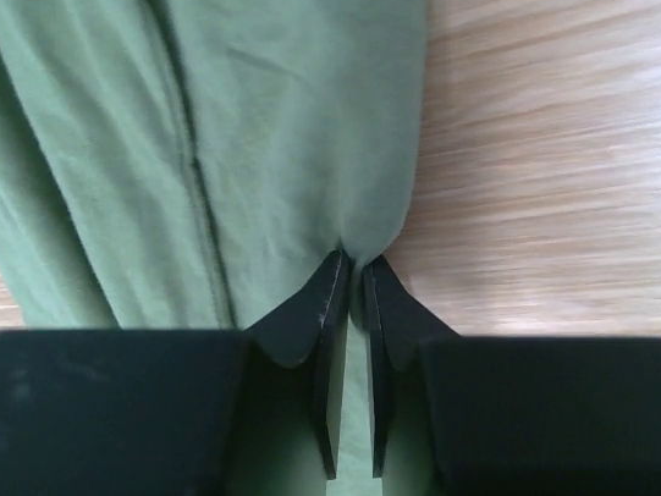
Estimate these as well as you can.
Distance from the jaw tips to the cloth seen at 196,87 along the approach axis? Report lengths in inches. Estimated 1.5in.
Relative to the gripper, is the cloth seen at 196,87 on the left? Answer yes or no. yes
